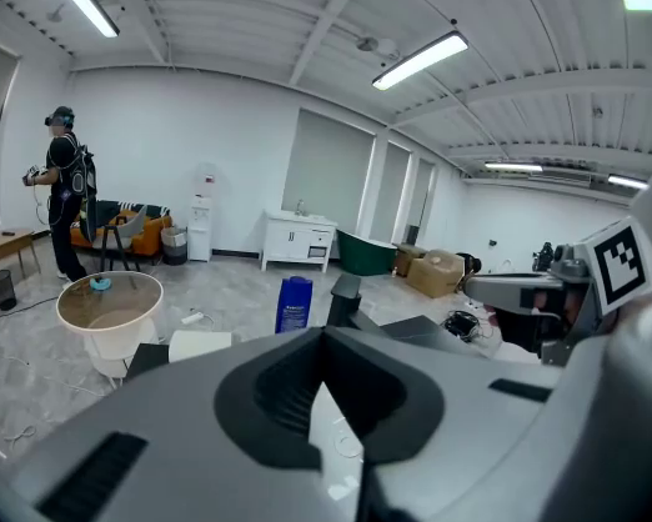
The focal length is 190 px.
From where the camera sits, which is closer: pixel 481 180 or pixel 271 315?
pixel 271 315

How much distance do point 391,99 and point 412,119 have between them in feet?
1.569

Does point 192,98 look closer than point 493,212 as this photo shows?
Yes

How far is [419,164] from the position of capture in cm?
372.2

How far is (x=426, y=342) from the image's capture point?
506 millimetres

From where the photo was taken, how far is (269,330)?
60.46 inches

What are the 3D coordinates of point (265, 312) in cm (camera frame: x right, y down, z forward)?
(-57.4, 50.5, 174.3)

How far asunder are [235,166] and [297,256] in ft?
5.284

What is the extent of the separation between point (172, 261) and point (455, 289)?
4.375m

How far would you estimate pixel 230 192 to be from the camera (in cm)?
242.2

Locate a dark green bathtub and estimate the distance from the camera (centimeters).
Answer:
(365, 255), 300.1 centimeters

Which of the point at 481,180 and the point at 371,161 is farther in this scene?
the point at 481,180

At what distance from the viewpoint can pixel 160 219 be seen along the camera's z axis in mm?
1889

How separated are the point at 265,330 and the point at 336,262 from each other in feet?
7.092

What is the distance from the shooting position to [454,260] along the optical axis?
2842 millimetres

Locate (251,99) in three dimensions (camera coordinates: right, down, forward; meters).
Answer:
(-1.080, -2.328, 2.026)

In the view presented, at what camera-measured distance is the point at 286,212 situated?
2830 millimetres

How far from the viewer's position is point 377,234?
3.900 m
